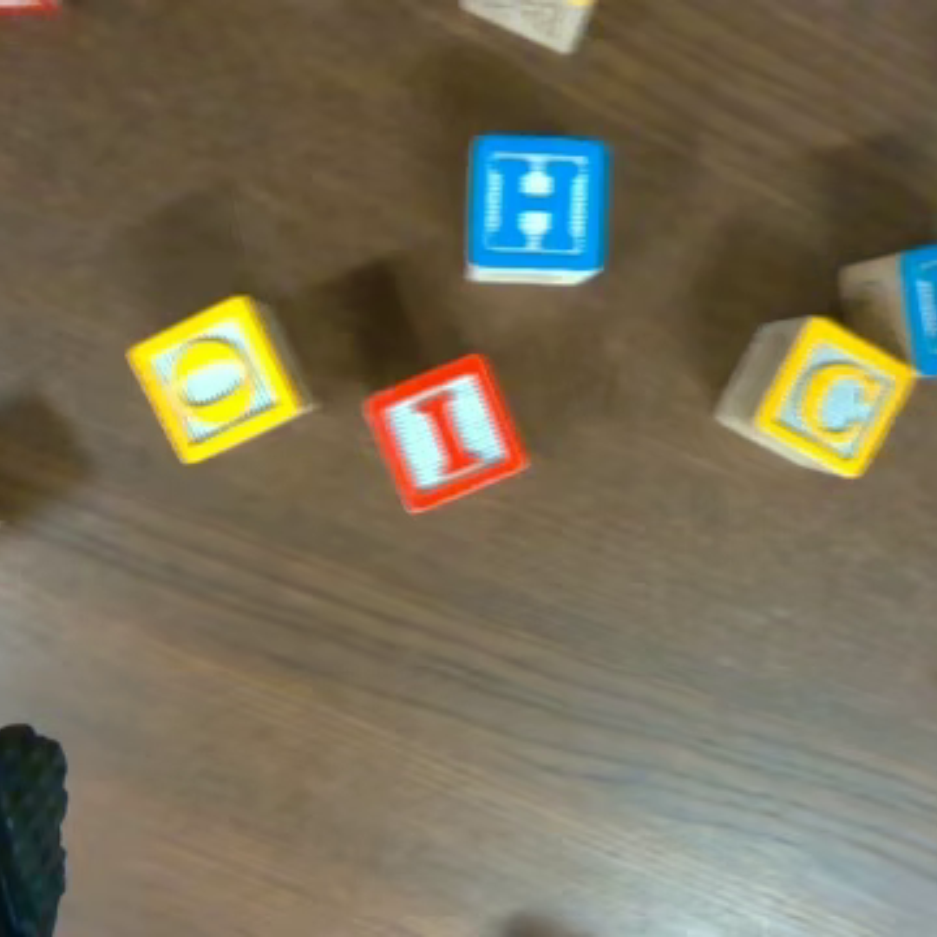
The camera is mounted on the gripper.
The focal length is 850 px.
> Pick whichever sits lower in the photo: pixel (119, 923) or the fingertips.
pixel (119, 923)
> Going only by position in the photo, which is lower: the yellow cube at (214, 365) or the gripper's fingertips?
the gripper's fingertips
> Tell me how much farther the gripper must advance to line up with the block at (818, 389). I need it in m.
around 0.120 m
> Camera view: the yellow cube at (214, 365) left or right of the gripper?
left
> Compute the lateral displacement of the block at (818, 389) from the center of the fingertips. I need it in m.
right by 0.082 m
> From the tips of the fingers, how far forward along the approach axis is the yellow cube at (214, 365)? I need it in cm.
around 11.7 cm
